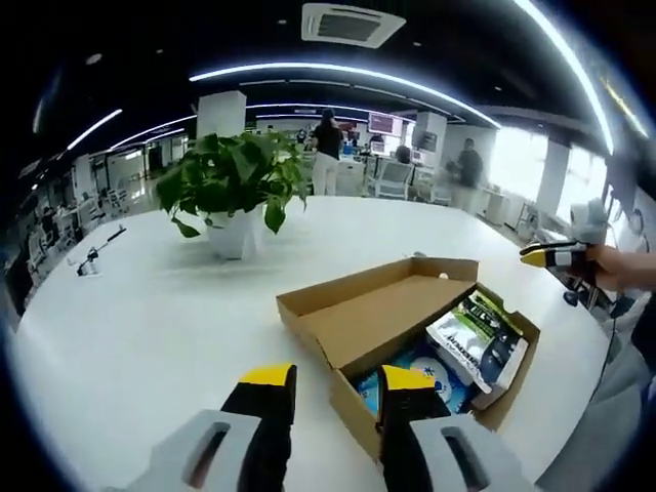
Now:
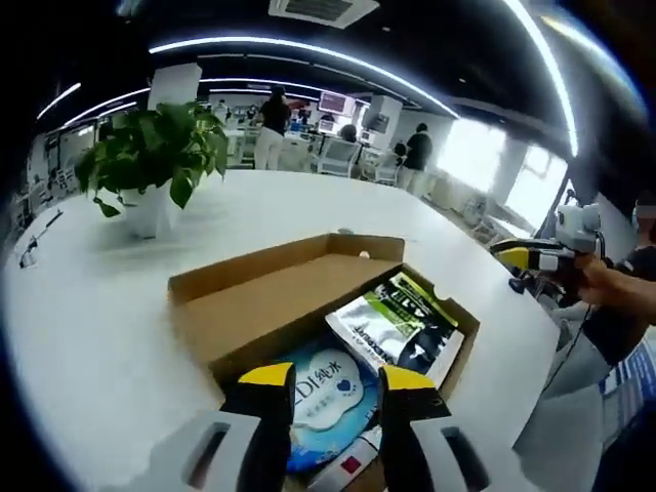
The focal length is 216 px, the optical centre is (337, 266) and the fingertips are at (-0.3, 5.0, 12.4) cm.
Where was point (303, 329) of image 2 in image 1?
[406, 340]
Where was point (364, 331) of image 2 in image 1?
[454, 339]
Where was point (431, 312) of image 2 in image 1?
[501, 323]
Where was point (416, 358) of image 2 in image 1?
[493, 361]
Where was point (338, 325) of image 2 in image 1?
[436, 335]
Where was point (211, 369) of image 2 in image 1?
[341, 372]
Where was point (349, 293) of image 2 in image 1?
[441, 309]
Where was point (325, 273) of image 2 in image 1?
[415, 292]
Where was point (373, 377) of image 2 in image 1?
[458, 380]
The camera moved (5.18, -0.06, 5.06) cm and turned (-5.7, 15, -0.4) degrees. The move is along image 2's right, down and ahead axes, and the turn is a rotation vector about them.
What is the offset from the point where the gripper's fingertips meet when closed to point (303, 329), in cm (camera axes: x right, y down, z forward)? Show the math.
In image 1: (406, 340)
Lens distortion: too large to triangulate
Depth by eye: about 20.8 cm
Right of the camera: about -3.4 cm
Down from the camera: about 6.3 cm
From the fingertips = (right, down, depth) - fingertips = (-3.4, 6.3, 20.8) - (-0.3, 5.0, 12.4) = (-3.1, 1.3, 8.4) cm
Between the fingers? no
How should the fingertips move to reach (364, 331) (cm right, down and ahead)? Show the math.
In image 1: (454, 339)
Lens distortion: too large to triangulate
Depth by eye: about 21.6 cm
Right of the camera: about 2.7 cm
Down from the camera: about 6.8 cm
From the fingertips = (right, down, depth) - fingertips = (2.7, 6.8, 21.6) - (-0.3, 5.0, 12.4) = (3.0, 1.8, 9.2) cm
Between the fingers? no
